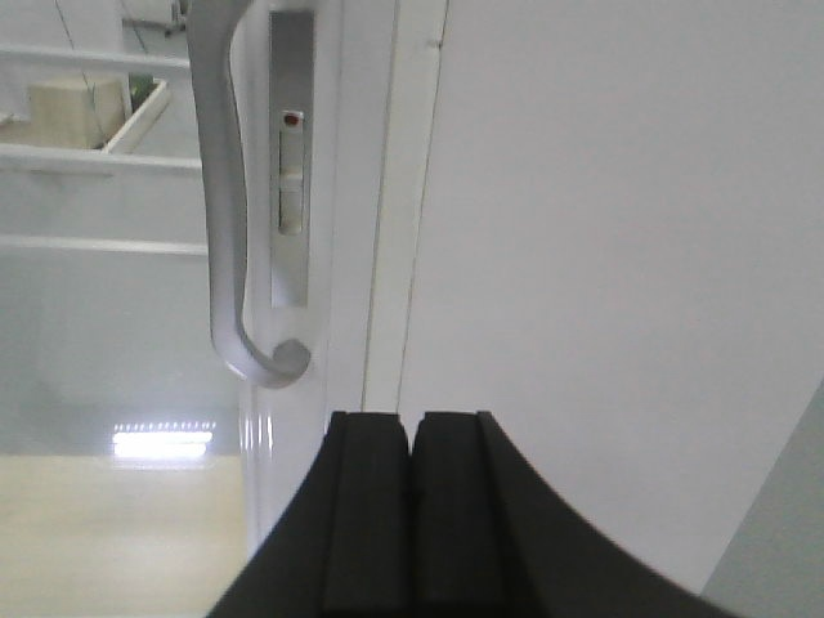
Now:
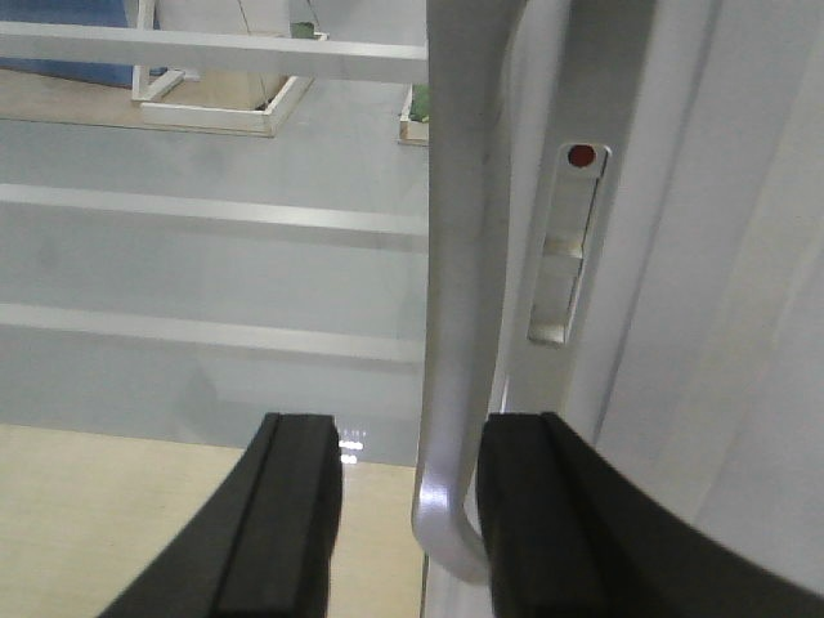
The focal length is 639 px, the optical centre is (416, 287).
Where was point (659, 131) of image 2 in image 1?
[329, 104]
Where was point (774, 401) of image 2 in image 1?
[429, 270]
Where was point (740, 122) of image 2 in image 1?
[368, 99]
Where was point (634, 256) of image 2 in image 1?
[330, 178]
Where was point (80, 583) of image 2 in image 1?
out of view
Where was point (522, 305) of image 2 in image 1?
[272, 213]
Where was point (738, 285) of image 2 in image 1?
[390, 194]
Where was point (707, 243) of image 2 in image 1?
[367, 169]
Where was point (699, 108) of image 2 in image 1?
[346, 91]
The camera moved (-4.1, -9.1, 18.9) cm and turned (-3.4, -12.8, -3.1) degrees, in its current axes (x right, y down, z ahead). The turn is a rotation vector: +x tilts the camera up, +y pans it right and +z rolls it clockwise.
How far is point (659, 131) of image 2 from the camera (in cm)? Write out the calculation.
Same point in image 1: (329, 104)
Lens distortion: small
With the camera's turn undone = (329, 104) rotated by (3.4, 12.8, 3.1) degrees = (483, 62)
Shift in x = 483 - 659 = -176 px
Pixels from centre = 483 - 416 = 67 px
Depth = (focal length × move right - pixels from centre × move ahead) / shift = (639 × (-4.1) - 67 × 18.9) / (-176) = (-2619.9 - 1266.3) / (-176) = -3886.2 / (-176) = 22.1 cm
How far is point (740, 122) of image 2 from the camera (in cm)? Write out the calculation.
Same point in image 1: (368, 99)
Lens distortion: small
With the camera's turn undone = (368, 99) rotated by (3.4, 12.8, 3.1) degrees = (524, 56)
Shift in x = 524 - 740 = -216 px
Pixels from centre = 524 - 416 = 108 px
Depth = (focal length × move right - pixels from centre × move ahead) / shift = (639 × (-4.1) - 108 × 18.9) / (-216) = (-2619.9 - 2041.2) / (-216) = -4661.1 / (-216) = 21.6 cm
